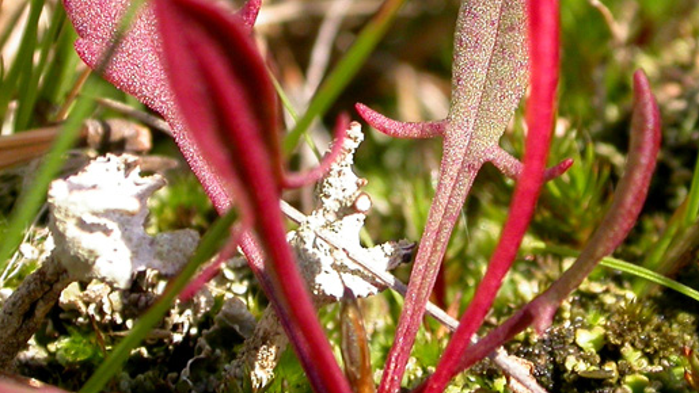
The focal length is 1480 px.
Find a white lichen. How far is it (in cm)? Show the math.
Position in the image: (342, 232)
Opposite edges: (342, 296), (350, 125)
Apparent span = √((350 - 342)² + (296 - 125)²) = 171 px
True span ≈ 1.0 cm
Depth = focal length × true span / apparent span = 1480 × 1.0 / 171 = 8.7 cm
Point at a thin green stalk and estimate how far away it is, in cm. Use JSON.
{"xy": [97, 376], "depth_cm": 7.8}
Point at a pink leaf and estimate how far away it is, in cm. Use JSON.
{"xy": [539, 33], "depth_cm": 7.6}
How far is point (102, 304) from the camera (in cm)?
9.6
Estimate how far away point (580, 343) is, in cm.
9.5
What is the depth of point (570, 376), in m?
0.093
